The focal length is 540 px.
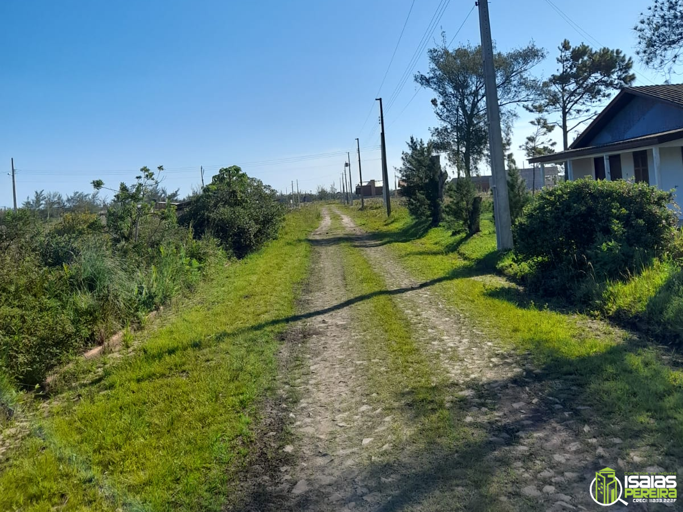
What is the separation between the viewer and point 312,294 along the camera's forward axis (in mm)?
10070

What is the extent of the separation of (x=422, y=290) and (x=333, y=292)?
1681 millimetres

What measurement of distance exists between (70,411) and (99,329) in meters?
2.26

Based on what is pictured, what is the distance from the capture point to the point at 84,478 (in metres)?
3.72

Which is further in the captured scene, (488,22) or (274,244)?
(274,244)

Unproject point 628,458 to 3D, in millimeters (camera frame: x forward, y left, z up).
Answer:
(3420, -1827, -1294)

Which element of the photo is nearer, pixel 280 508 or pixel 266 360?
pixel 280 508

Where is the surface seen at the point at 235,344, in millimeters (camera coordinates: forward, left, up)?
(6855, 1349, -1131)

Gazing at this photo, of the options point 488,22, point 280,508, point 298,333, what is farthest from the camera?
point 488,22

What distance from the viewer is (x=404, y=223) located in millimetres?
27047

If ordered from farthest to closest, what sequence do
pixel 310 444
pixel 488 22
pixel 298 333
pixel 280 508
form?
pixel 488 22 → pixel 298 333 → pixel 310 444 → pixel 280 508

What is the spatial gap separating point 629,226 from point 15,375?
28.2ft

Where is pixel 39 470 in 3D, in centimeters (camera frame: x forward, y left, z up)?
(384, 216, -154)

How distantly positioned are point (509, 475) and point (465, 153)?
3082cm

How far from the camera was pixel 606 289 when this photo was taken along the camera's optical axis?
7.45m

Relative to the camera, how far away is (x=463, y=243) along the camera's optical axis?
51.9 ft

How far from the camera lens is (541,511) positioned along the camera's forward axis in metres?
2.99

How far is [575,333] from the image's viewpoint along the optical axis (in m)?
6.30

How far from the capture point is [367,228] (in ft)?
90.8

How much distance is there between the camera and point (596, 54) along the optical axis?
3388cm

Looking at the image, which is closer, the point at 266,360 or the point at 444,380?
the point at 444,380

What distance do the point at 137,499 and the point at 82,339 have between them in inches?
154

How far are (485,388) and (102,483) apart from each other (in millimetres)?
3171
